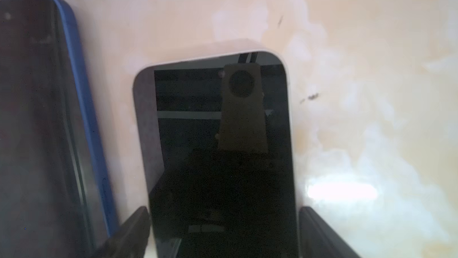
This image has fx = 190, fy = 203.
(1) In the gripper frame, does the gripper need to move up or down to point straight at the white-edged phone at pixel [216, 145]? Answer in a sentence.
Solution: For pointing at the white-edged phone at pixel [216, 145], the required vertical shift in gripper coordinates is up.
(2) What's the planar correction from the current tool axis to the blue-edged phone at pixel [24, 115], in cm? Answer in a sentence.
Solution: Move 9.8 centimeters to the left and 4.2 centimeters up to align with the blue-edged phone at pixel [24, 115].
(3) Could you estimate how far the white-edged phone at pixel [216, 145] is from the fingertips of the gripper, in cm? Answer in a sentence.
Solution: The fingertips are 3.5 centimeters from the white-edged phone at pixel [216, 145].
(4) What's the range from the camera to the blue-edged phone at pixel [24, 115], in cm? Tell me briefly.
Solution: Estimated at 9.5 centimeters.
